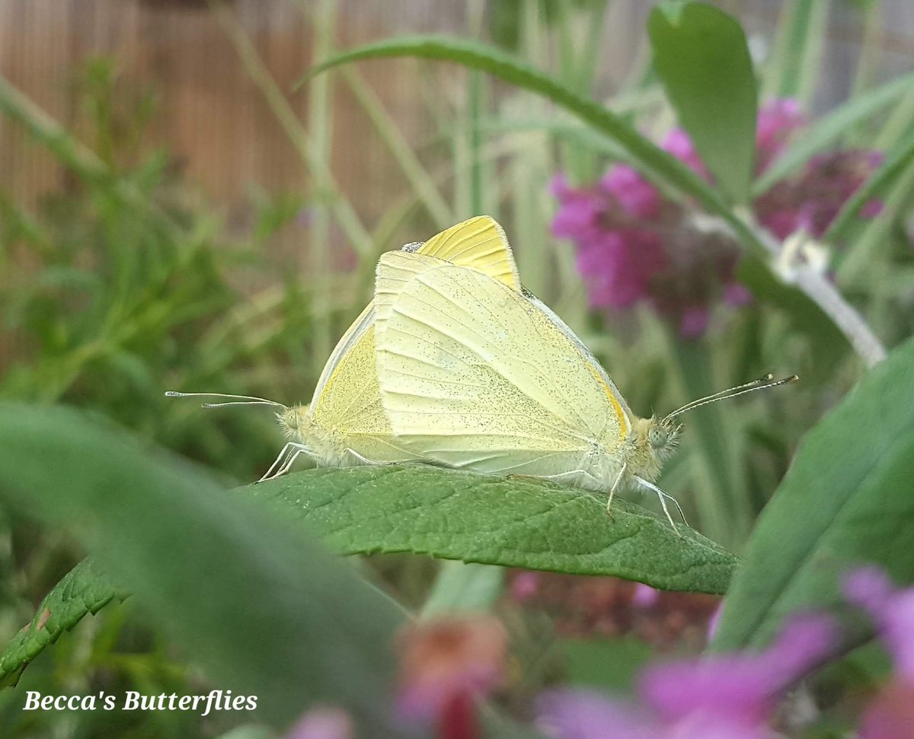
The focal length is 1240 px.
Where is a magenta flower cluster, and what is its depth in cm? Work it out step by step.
Location: (685, 242)
Edge pixels: (577, 267), (877, 163)
Span in pixels = sqrt((877 - 577)^2 + (267 - 163)^2) = 318 px
Actual span: about 4.4 cm
Distance = focal length * actual span / span in pixels = 1240 * 4.4 / 318 = 17.2 cm
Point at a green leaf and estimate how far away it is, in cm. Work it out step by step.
Location: (466, 533)
Edge pixels: (55, 587), (730, 555)
Span in pixels = sqrt((730 - 55)^2 + (587 - 555)^2) = 676 px
Actual span: about 4.9 cm
Distance = focal length * actual span / span in pixels = 1240 * 4.9 / 676 = 9.0 cm
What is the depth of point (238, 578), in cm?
6.4
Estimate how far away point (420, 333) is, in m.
0.14
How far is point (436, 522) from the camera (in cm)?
8.7
